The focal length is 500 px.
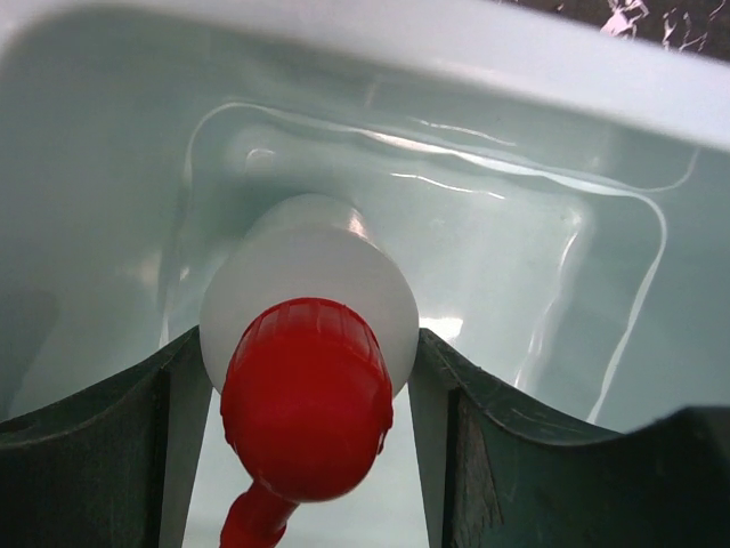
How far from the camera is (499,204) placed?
222 millimetres

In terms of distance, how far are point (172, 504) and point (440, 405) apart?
0.06 m

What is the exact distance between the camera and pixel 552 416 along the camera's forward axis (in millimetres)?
81

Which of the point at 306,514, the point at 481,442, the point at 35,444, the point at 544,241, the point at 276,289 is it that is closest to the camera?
the point at 35,444

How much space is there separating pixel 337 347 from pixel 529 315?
16.9 centimetres

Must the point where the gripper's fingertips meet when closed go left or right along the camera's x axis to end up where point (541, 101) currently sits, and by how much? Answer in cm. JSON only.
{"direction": "right", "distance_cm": 4.6}

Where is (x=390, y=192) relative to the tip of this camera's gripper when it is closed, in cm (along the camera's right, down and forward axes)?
(2.7, -5.4, 6.7)

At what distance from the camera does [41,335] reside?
96mm

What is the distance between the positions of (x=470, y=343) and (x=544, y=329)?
36 millimetres

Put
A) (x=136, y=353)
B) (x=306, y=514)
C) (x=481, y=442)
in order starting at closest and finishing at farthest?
(x=481, y=442) < (x=136, y=353) < (x=306, y=514)

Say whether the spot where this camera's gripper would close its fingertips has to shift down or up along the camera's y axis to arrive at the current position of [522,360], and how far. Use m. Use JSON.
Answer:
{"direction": "down", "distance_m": 0.023}

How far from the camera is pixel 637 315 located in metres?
0.20

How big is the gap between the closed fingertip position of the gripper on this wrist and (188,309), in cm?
8.6

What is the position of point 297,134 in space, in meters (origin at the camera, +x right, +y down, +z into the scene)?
(-0.028, -0.057, 0.199)

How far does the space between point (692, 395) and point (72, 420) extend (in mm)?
188

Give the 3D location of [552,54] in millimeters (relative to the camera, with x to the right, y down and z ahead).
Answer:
(29, -34, 78)

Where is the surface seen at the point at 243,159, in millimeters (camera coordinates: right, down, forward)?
(-50, -47, 200)

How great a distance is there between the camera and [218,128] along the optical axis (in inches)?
7.32

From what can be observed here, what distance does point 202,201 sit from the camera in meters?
0.20

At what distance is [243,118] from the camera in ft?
0.62

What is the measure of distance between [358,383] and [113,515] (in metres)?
0.05

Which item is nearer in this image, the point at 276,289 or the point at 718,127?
the point at 718,127

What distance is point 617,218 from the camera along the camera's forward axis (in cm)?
20.7

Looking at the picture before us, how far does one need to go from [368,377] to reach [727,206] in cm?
13.6

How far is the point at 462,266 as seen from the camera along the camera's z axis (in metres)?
0.23

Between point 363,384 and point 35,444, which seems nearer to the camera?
point 35,444

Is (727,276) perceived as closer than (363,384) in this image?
No
